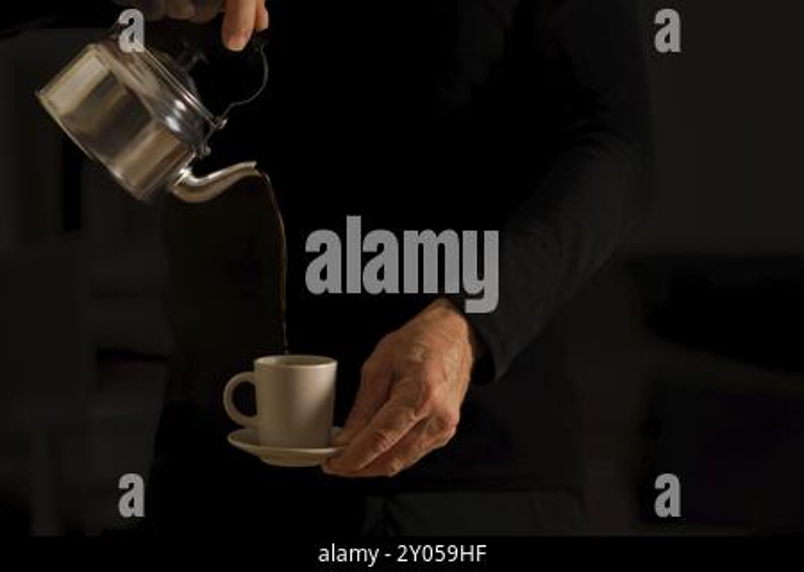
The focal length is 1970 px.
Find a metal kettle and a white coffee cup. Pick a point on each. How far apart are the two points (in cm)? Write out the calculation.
Metal kettle: pixel (143, 118), depth ~ 169.4 cm
White coffee cup: pixel (288, 401), depth ~ 170.9 cm
Difference in the image plane ~ 27.3 cm
Depth difference = 170.9 - 169.4 = 1.5 cm
Total distance = sqrt(difference in the image plane**2 + depth difference**2) = sqrt(27.3**2 + 1.5**2) = 27.3 cm
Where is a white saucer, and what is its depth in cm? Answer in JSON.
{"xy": [281, 453], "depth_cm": 167.3}
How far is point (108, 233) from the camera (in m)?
2.05
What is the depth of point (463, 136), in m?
1.88
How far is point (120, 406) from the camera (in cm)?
207.5
